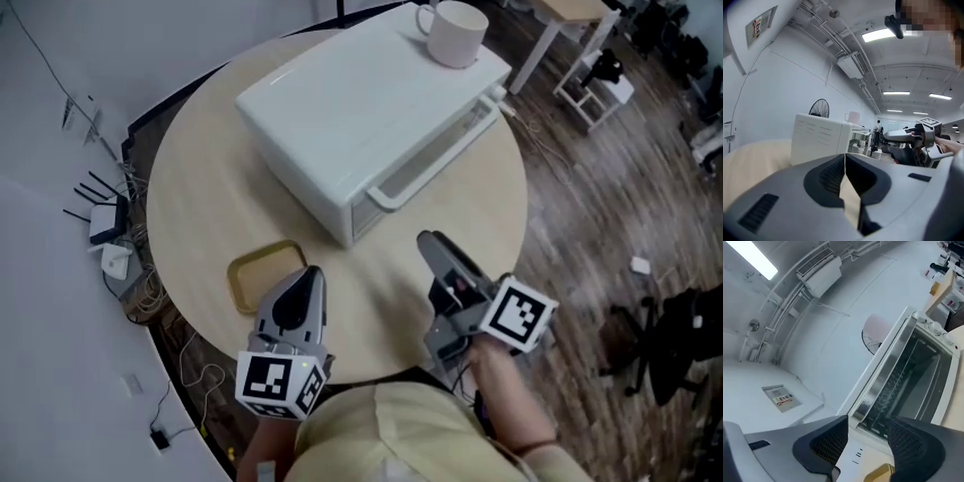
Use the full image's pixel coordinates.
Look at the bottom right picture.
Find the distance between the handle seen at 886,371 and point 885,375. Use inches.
approx. 0.4 inches

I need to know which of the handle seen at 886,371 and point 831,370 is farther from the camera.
point 831,370

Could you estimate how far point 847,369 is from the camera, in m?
approx. 1.808 meters

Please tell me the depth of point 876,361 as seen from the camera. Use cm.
approx. 21.4 centimeters

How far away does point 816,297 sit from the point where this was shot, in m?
approx. 2.121 meters

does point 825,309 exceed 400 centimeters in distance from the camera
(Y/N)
N

